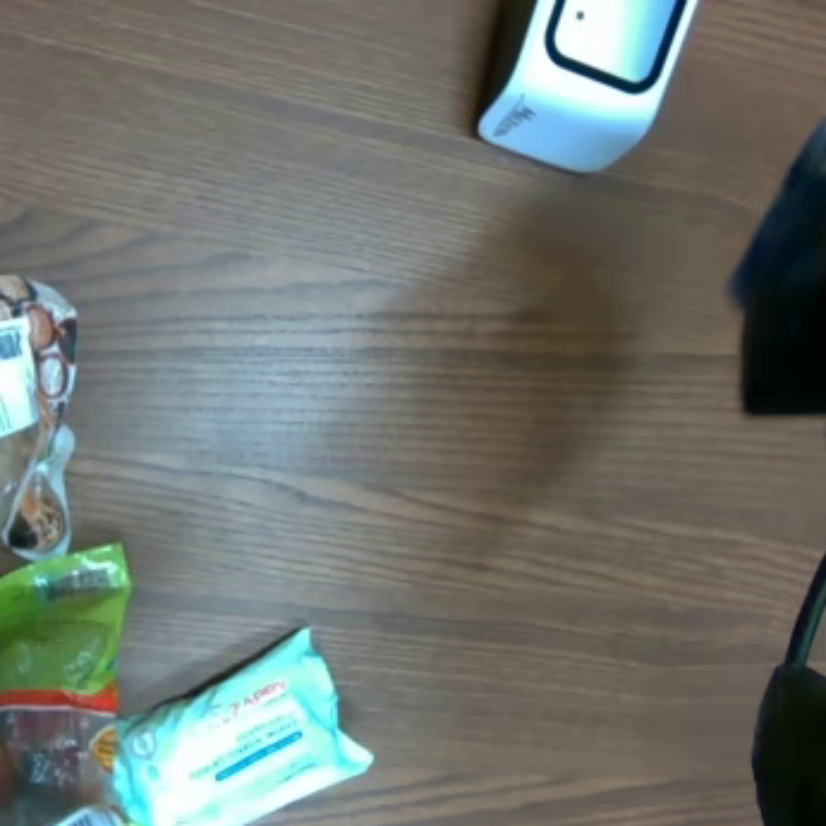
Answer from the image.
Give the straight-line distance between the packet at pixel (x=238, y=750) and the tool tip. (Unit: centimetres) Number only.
33.6
